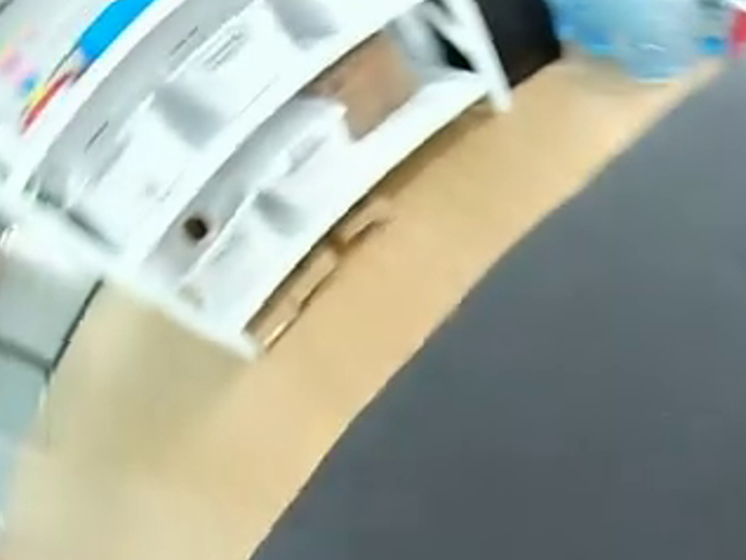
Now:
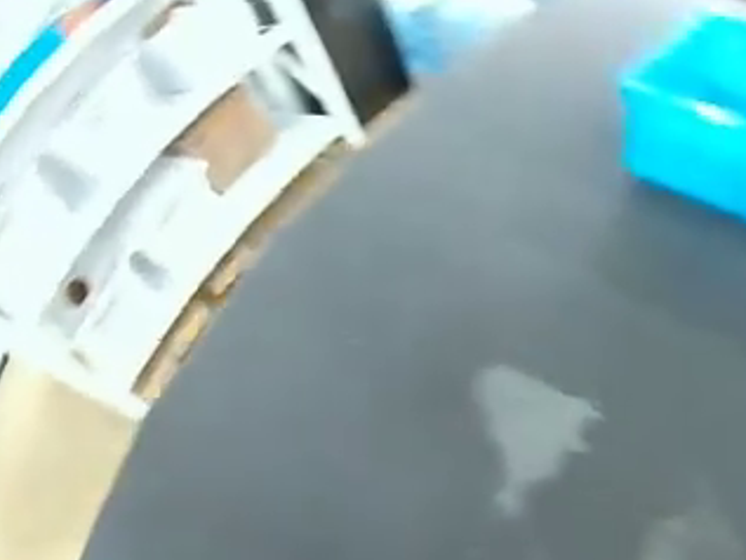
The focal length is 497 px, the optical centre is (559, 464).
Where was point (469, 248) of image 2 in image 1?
out of view
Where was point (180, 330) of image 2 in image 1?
[301, 274]
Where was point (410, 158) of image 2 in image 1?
[689, 191]
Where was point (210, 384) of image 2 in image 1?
[449, 422]
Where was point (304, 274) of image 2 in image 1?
[575, 311]
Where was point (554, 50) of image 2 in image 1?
out of view
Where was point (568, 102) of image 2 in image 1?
out of view
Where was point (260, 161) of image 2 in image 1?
[399, 111]
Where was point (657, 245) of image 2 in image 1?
out of view
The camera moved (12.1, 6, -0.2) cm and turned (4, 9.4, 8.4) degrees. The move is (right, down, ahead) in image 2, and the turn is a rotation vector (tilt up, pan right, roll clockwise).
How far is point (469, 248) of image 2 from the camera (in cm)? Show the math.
Same point in image 1: out of view, so can't triangulate
Depth by eye ≈ 27.4 cm
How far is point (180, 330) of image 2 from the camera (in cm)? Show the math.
Same point in image 1: (301, 274)
Lens distortion: too large to triangulate
Depth by eye ≈ 111.0 cm
